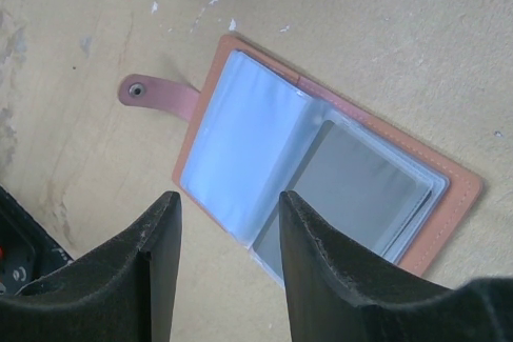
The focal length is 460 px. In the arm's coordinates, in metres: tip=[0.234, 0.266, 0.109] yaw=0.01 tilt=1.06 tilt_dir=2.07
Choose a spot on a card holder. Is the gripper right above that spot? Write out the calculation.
Card holder: at (279, 137)
Going straight down, the gripper lands at: (350, 182)
Error right in the picture ≈ -0.040 m
Error up in the picture ≈ 0.021 m
Picture right, in the arm's axes = (cos(yaw), sin(yaw)) = (cos(0.01), sin(0.01)) = (1.000, 0.010)
Picture up, in the arm's axes = (-sin(yaw), cos(yaw)) = (-0.010, 1.000)
Move = error right × picture right + error up × picture up = -0.040 × (1.000, 0.010) + 0.021 × (-0.010, 1.000) = (-0.040, 0.021) m
Target = tip + move = (0.234, 0.266) + (-0.040, 0.021) = (0.194, 0.287) m
Distance to move = √((-0.040)² + 0.021²) = 0.045 m
Lined up (within 0.02 m)? 0.045 ≥ 0.02, so no
